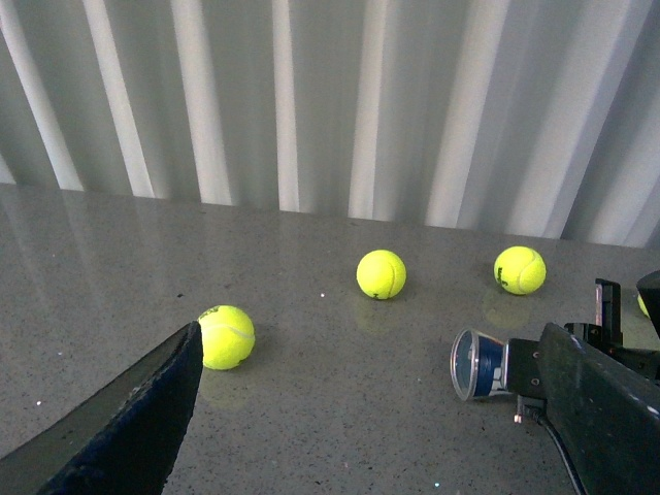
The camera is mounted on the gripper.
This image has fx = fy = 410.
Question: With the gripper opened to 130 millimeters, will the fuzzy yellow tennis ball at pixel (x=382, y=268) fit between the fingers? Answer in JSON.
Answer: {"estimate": true}

